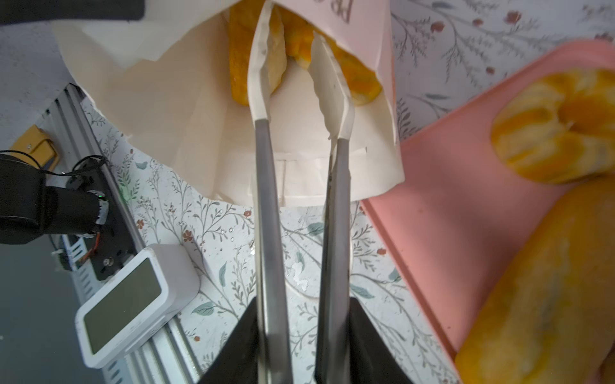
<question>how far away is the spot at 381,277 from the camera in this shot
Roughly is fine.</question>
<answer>23 cm</answer>
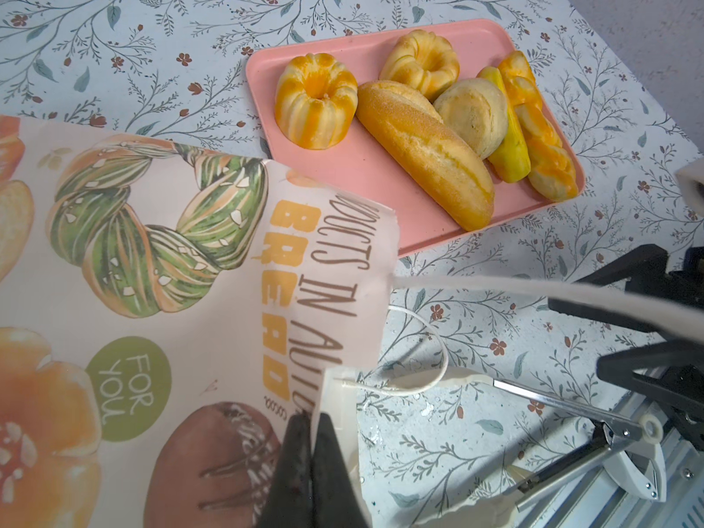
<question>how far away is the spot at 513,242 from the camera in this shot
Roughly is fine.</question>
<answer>38 cm</answer>
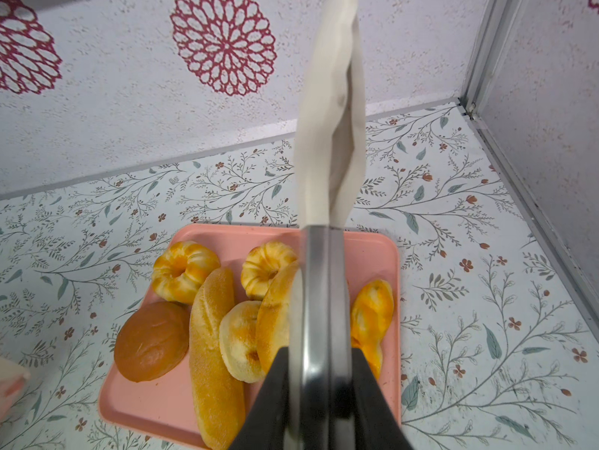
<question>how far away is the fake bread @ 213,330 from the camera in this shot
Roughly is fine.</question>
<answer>32 cm</answer>
